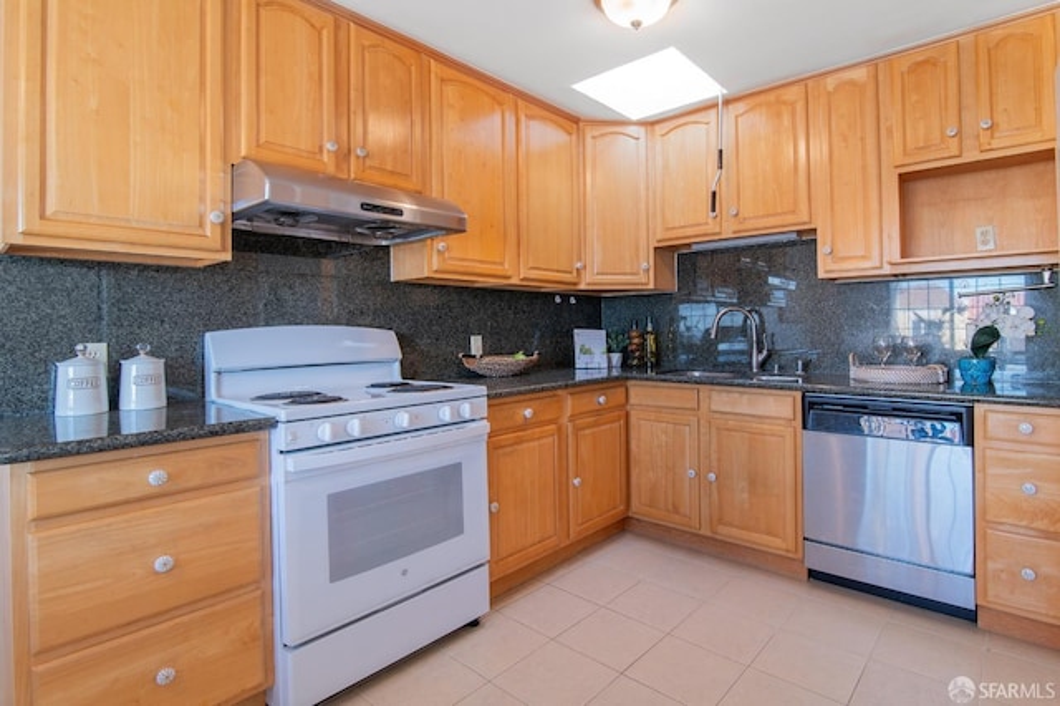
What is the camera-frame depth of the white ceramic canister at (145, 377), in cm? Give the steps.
Edge pixels: (142, 343), (142, 410)
Actual span parallel to the image plane ~ 21.6 cm
Apparent span = 410 - 343 = 67 px
Focal length ~ 570 px
Distance from the camera = focal length * actual span / apparent span = 570 * 21.6 / 67 = 183.8 cm
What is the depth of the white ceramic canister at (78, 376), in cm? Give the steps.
Edge pixels: (80, 343), (80, 417)
Actual span parallel to the image plane ~ 22.4 cm
Apparent span = 417 - 343 = 74 px
Distance from the camera = focal length * actual span / apparent span = 570 * 22.4 / 74 = 172.5 cm
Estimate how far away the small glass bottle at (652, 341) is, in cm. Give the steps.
Edge pixels: (650, 316), (652, 373)
Actual span parallel to the image plane ~ 35.8 cm
Apparent span = sqrt((652 - 650)**2 + (373 - 316)**2) = 57 px
Distance from the camera = focal length * actual span / apparent span = 570 * 35.8 / 57 = 358.0 cm
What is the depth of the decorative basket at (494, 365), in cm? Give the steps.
Edge pixels: (460, 361), (539, 360)
Actual span parallel to the image plane ~ 39.4 cm
Apparent span = sqrt((539 - 460)**2 + (361 - 360)**2) = 79 px
Distance from the camera = focal length * actual span / apparent span = 570 * 39.4 / 79 = 284.3 cm
